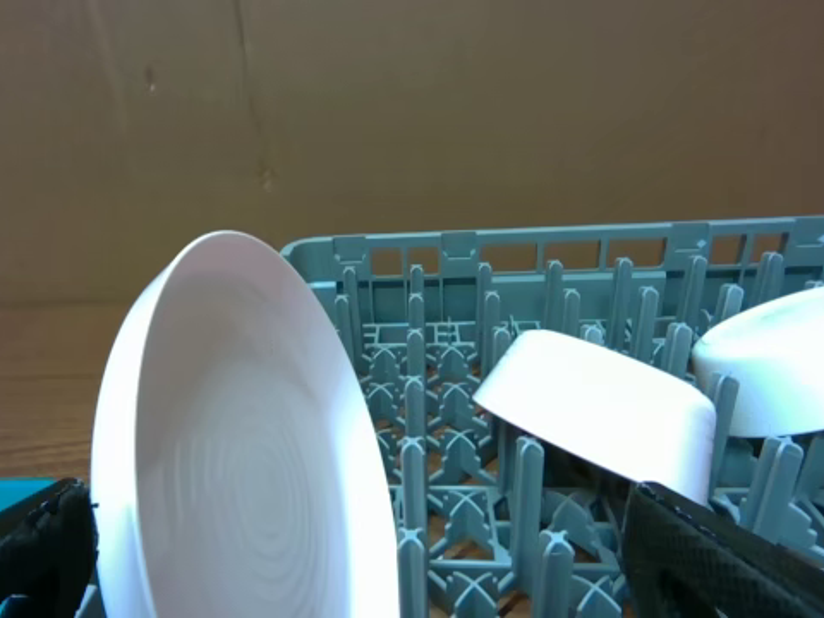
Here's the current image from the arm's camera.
gripper advance to level with the large white plate near (242, 490)	0.08 m.
L/R of the large white plate near (242, 490) w.r.t. gripper	Left.
the white bowl near (814, 351) along-axis offset from the jaw tips	0.18 m.
left or right from the jaws to the white bowl near (814, 351)	Right.
